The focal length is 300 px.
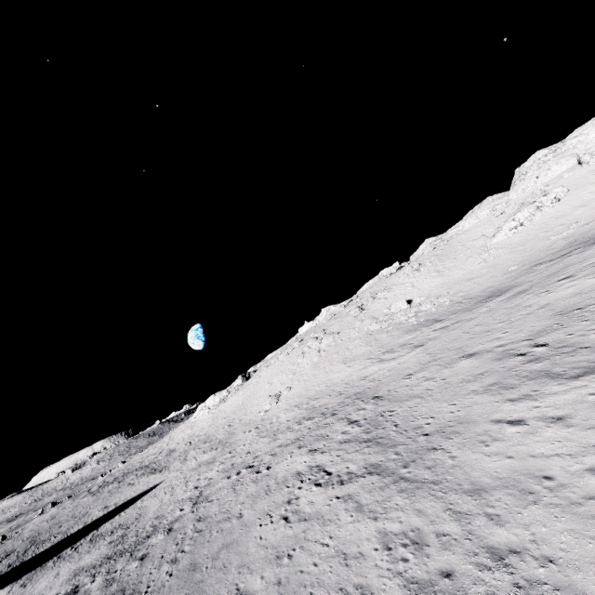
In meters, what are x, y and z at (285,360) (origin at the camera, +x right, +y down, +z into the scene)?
(-2.01, 10.83, 51.34)

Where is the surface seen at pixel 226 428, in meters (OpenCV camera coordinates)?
(-9.54, 17.52, 39.91)

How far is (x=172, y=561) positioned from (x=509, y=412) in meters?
17.0

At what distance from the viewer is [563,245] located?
103 ft

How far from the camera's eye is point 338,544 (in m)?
10.2

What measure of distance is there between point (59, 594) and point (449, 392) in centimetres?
2609

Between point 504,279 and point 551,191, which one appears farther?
point 551,191

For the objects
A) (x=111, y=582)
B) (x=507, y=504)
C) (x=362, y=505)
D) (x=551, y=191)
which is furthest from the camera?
(x=551, y=191)

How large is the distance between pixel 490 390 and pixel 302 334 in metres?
51.6

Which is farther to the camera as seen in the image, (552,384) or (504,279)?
(504,279)

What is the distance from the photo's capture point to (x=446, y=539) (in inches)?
330

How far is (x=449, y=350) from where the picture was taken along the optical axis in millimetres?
21328

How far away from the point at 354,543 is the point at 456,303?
29669 mm

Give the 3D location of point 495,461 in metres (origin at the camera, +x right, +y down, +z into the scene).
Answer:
(6.71, 5.57, 10.10)

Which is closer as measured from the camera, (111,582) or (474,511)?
(474,511)

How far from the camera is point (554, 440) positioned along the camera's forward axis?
9.66 meters

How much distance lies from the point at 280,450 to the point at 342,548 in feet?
41.3

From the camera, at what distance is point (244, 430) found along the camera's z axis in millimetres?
34906

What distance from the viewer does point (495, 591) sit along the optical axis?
6656 millimetres

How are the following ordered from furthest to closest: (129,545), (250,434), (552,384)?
(250,434) > (129,545) > (552,384)

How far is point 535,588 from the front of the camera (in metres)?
6.35

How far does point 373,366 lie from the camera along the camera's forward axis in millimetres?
29344

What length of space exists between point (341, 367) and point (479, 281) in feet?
65.6
